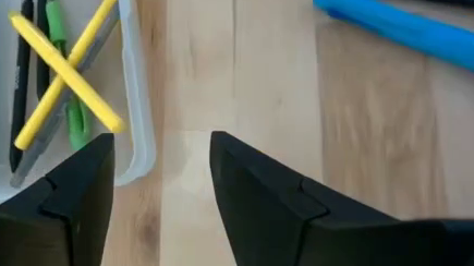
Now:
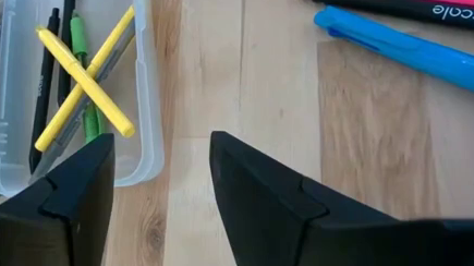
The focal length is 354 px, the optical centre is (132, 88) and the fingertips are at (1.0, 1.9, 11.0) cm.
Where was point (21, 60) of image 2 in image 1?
out of view
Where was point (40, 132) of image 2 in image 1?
[20, 129]
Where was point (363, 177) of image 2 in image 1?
[367, 166]
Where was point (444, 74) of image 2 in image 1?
[452, 57]
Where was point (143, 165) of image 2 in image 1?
[136, 161]
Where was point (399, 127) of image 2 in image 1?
[404, 114]
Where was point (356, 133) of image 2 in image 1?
[359, 121]
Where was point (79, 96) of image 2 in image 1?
[60, 89]
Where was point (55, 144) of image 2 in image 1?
[36, 141]
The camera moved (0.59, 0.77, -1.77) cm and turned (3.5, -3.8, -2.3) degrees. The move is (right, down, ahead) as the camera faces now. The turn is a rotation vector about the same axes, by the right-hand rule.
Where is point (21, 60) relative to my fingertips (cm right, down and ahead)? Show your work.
Match in image 1: out of view, so can't triangulate
Depth ≈ 30.8 cm
Right of the camera = (x − centre x) × depth ÷ focal length = (21 − 132) × 30.8 ÷ 354 = -9.7 cm
Down from the camera = (y − centre y) × depth ÷ focal length = (60 − 88) × 30.8 ÷ 354 = -2.4 cm
From the fingertips = (right, down, depth) − fingertips = (-9.7, -2.4, 30.8) − (1.0, 1.9, 11.0) = (-10.7, -4.3, 19.8) cm
Is that point where the fingertips would close? no
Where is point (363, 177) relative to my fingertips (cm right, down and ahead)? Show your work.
Match in image 1: (367, 166)
Lens distortion: small
With the camera's turn undone = (367, 166) rotated by (-3.5, 3.8, 2.3) degrees = (403, 204)
Parallax in x = 403 − 363 = 40 px
Pixels from centre = 403 − 132 = 271 px
Depth = (focal length × move right − pixels from centre × move ahead) ÷ parallax = (354 × 0.59 − 271 × (-1.77)) ÷ 40 = (208.86 − (-479.67)) ÷ 40 = 688.53 ÷ 40 = 17.2 cm
Right of the camera ≈ 11.4 cm
Down from the camera ≈ 4.3 cm
From the fingertips = (right, down, depth) − fingertips = (11.4, 4.3, 17.2) − (1.0, 1.9, 11.0) = (10.4, 2.4, 6.2) cm
Is that point where the fingertips would close? no
